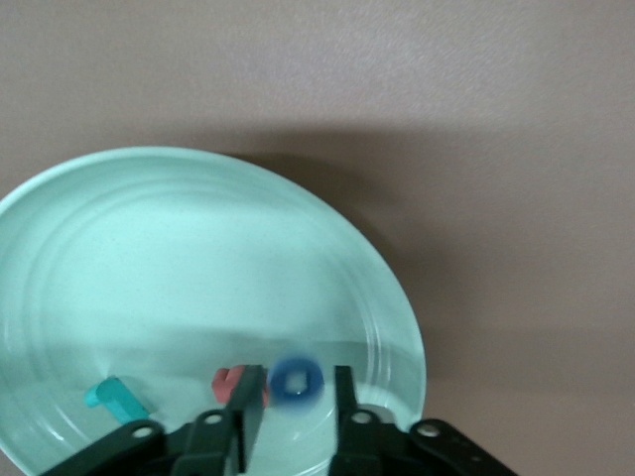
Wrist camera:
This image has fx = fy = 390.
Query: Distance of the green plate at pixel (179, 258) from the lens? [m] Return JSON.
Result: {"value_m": 0.166}
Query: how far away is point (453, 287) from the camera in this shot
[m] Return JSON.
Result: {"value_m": 0.169}
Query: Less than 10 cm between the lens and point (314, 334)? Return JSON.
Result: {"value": false}
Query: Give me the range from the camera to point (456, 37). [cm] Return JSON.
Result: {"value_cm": 13.8}
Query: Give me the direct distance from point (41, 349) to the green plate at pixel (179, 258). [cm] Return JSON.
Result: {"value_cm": 8.5}
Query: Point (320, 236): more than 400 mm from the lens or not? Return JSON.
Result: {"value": false}
